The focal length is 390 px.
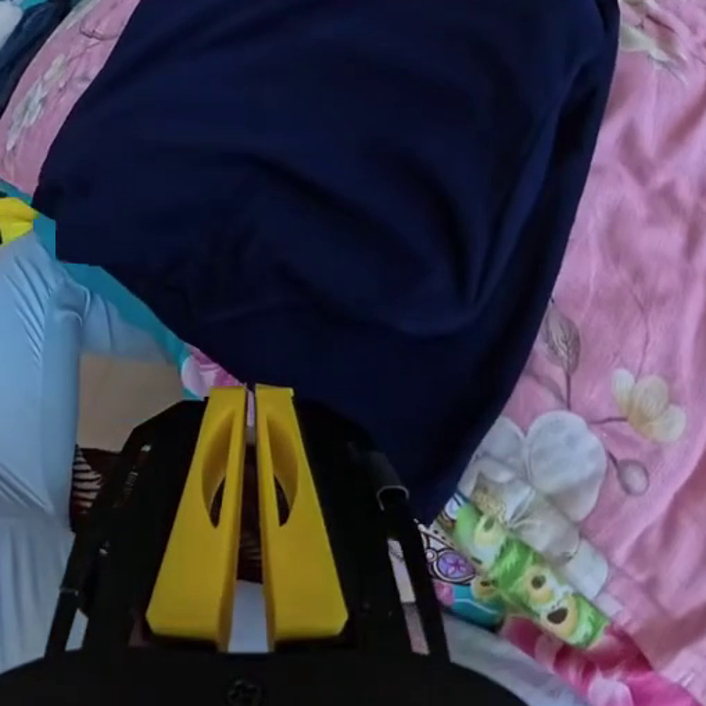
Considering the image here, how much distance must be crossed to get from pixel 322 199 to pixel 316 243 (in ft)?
0.079

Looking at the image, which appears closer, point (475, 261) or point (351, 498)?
point (351, 498)

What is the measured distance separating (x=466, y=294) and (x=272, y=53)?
0.192m

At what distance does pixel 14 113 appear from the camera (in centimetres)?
35.2

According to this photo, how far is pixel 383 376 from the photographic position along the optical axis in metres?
0.177

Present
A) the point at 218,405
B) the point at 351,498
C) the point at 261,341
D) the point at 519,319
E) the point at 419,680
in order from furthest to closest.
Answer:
the point at 261,341 → the point at 519,319 → the point at 218,405 → the point at 351,498 → the point at 419,680

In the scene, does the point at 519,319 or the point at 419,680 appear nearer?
the point at 419,680

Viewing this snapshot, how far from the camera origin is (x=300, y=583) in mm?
61

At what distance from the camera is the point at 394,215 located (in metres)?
0.173

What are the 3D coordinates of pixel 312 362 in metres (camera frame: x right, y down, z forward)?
(-0.019, 0.005, 0.188)

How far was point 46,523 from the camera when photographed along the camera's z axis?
219mm

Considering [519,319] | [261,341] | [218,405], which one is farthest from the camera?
[261,341]

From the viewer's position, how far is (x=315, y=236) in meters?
0.185

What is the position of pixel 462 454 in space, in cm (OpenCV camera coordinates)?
(4.8, 4.1, 16.3)

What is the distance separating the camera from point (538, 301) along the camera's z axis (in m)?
0.151

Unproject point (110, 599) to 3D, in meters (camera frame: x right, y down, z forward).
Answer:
(-0.039, 0.042, 0.048)

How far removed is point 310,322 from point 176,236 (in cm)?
10.6

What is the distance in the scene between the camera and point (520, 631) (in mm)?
183

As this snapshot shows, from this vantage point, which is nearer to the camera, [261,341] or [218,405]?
[218,405]

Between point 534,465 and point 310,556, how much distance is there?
12.1 centimetres

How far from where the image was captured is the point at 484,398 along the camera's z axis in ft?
0.525

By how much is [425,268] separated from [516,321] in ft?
0.141

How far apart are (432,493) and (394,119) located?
175 millimetres
